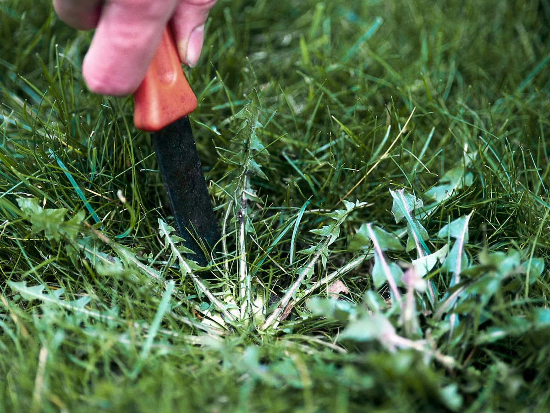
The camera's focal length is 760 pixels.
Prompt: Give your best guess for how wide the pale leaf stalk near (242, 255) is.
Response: 0.3 cm.

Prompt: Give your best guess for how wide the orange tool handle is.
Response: 2.2 cm.

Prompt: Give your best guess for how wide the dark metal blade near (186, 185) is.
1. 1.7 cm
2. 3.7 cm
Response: 1.

